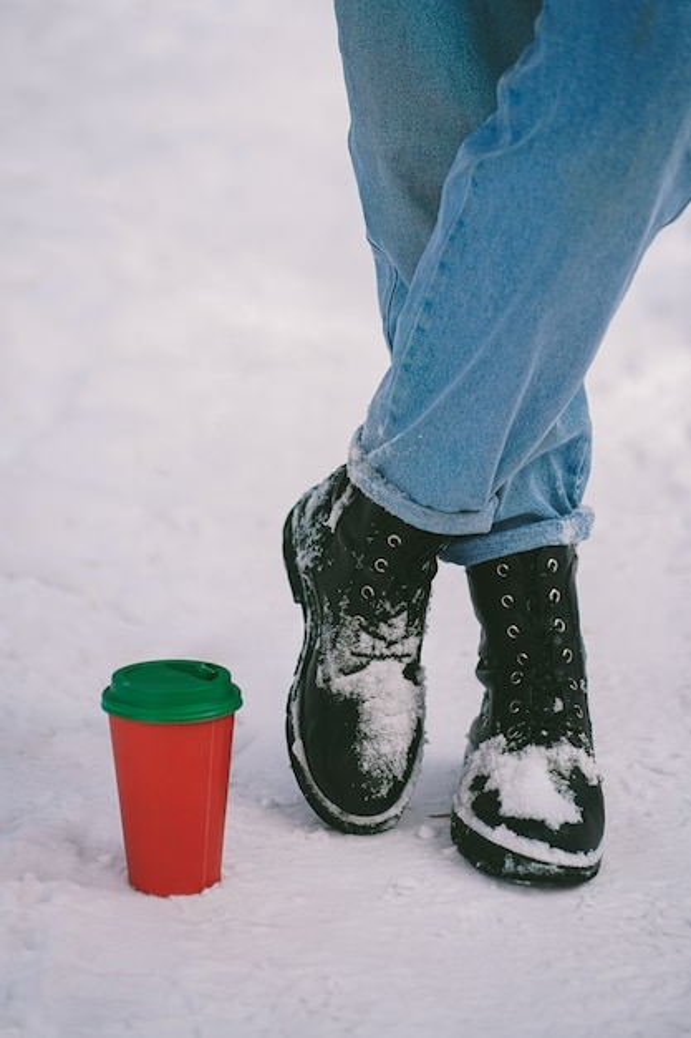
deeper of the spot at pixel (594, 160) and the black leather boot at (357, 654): The black leather boot at (357, 654).
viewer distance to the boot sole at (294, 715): 4 ft.
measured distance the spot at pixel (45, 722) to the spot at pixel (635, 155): 2 ft.
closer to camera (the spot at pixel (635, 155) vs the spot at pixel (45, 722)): The spot at pixel (635, 155).
